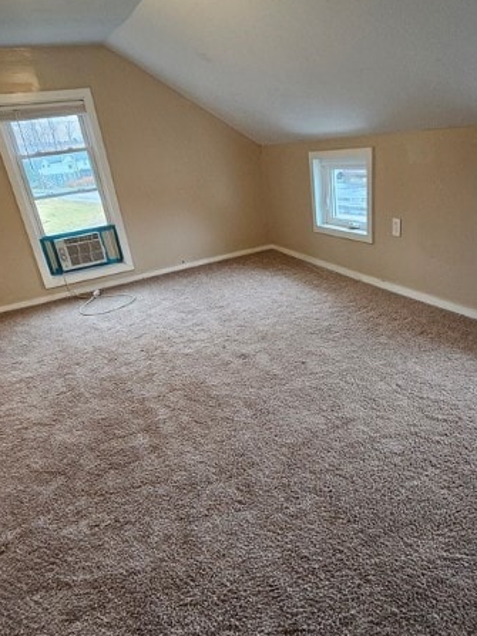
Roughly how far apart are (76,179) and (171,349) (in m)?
2.05

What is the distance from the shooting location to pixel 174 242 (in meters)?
4.30

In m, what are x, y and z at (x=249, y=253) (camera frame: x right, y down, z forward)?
(0.14, -0.68, 4.60)

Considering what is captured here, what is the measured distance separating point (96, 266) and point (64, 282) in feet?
1.04

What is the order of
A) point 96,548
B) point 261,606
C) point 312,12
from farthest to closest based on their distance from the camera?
point 312,12
point 96,548
point 261,606

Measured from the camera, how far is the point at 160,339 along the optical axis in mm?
2903

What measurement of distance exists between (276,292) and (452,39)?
2042 mm

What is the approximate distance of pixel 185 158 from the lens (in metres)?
4.11

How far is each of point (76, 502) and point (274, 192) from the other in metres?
3.59

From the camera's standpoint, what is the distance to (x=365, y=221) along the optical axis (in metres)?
3.42

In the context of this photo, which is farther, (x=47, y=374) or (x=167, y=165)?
(x=167, y=165)

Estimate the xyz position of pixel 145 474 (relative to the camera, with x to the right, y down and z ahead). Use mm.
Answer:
(-382, 662, 1704)

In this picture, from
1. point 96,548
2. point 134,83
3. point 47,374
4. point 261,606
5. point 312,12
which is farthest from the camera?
point 134,83

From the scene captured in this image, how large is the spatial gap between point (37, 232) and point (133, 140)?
3.87ft

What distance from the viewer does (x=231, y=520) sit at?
144 centimetres

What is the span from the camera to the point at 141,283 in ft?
13.4

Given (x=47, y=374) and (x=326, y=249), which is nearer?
(x=47, y=374)

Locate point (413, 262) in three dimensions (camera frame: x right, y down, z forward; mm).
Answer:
(1296, -395, 3008)

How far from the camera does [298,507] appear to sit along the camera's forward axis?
57.1 inches

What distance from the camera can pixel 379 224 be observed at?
320 cm

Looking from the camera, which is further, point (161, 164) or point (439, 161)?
point (161, 164)

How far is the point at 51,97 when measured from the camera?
3.56m

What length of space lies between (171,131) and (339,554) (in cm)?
380
